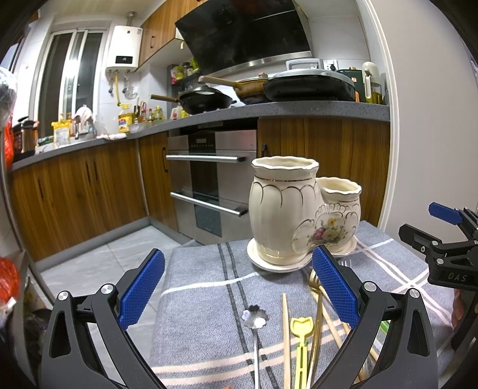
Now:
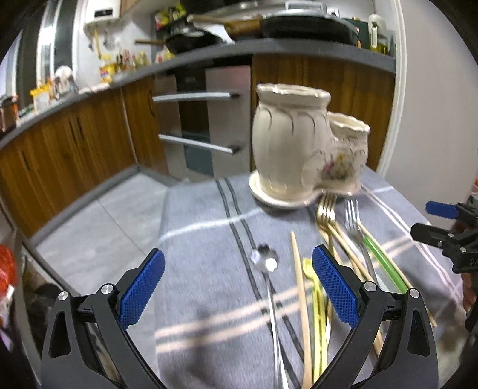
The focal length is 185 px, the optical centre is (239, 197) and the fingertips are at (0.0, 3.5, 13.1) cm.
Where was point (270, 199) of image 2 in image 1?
[264, 264]
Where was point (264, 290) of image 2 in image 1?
[251, 344]
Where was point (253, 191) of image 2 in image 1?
[249, 256]
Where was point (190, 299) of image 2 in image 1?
[183, 346]
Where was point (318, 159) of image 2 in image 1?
[307, 227]
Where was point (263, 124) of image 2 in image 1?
[256, 197]
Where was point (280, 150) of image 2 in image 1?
[271, 220]
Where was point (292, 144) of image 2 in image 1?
[281, 215]
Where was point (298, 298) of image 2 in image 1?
[283, 353]
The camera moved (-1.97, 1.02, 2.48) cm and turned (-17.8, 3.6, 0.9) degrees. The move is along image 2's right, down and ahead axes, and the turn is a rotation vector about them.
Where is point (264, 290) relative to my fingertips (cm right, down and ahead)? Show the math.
Same point in image 1: (251, 344)
Lens distortion: significant, but it mostly cancels in the depth
Corrected for the turn = (251, 344) rotated by (17.8, -3.6, -0.9) degrees = (240, 267)
Disparity in x = 240 - 264 = -24 px
Pixels from centre = 240 - 239 = 1 px
Depth = (focal length * move right - pixels from centre * move ahead) / disparity = (185 * (-1.97) - 1 * 2.48) / (-24) = (-364.45 - 2.48) / (-24) = -366.93 / (-24) = 15.3 cm
Right of the camera ≈ 2.3 cm
Down from the camera ≈ 8.5 cm
Offset = (right, down, depth) - fingertips = (2.3, 8.5, 15.3) - (0.0, 3.5, 13.1) = (2.3, 5.0, 2.2) cm
Between the fingers? no
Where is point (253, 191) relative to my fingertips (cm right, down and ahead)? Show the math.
Same point in image 1: (249, 256)
Lens distortion: small
Corrected for the turn = (249, 256) rotated by (17.8, -3.6, -0.9) degrees = (238, 197)
Disparity in x = 238 - 253 = -15 px
Pixels from centre = 238 - 239 = -1 px
Depth = (focal length * move right - pixels from centre * move ahead) / disparity = (185 * (-1.97) - (-1) * 2.48) / (-15) = (-364.45 - (-2.48)) / (-15) = -361.97 / (-15) = 24.1 cm
Right of the camera = (x - centre x) * depth / focal length = (253 - 239) * 24.1 / 185 = 1.8 cm
Down from the camera = (y - centre y) * depth / focal length = (191 - 197) * 24.1 / 185 = -0.8 cm
Offset = (right, down, depth) - fingertips = (1.8, -0.8, 24.1) - (0.0, 3.5, 13.1) = (1.8, -4.3, 11.0) cm
Between the fingers? no
